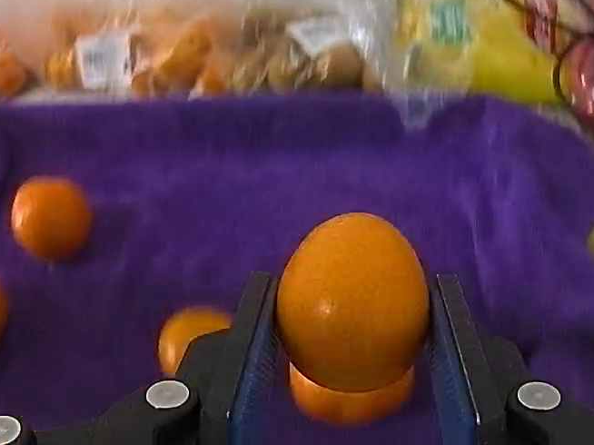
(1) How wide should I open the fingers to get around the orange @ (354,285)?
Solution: Approximately 0.029 m.
